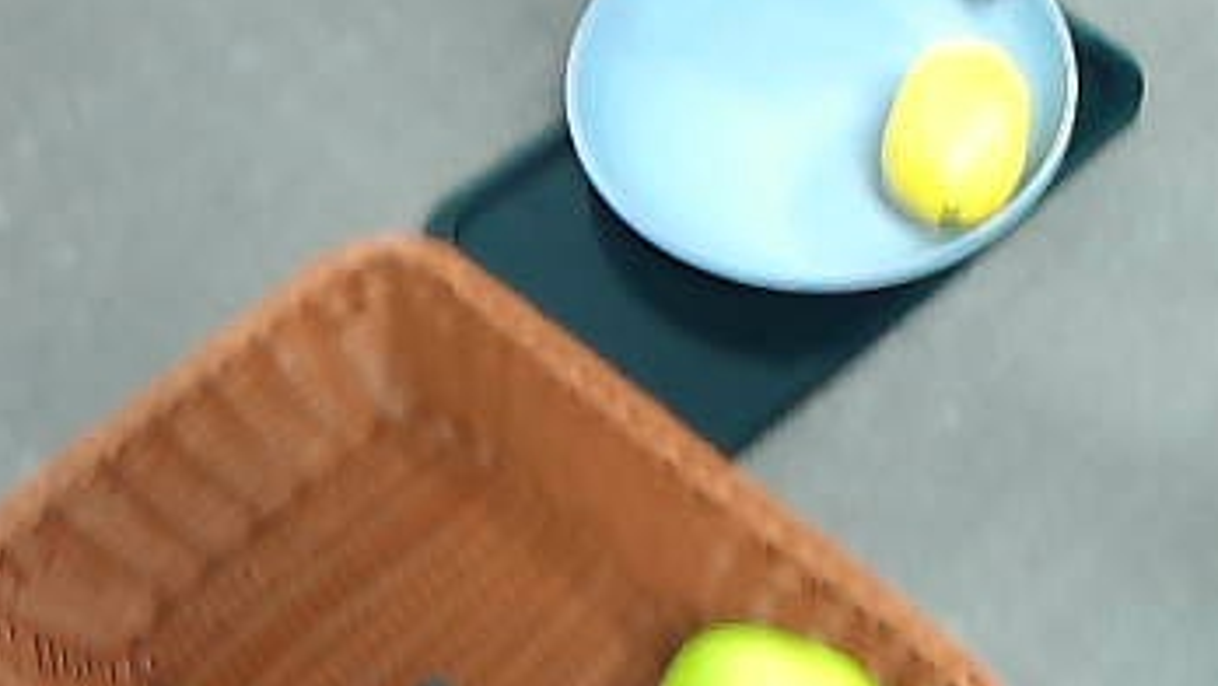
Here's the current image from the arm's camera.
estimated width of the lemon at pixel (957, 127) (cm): 5.5
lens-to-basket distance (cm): 55.7
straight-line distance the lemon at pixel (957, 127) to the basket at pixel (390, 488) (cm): 24.2
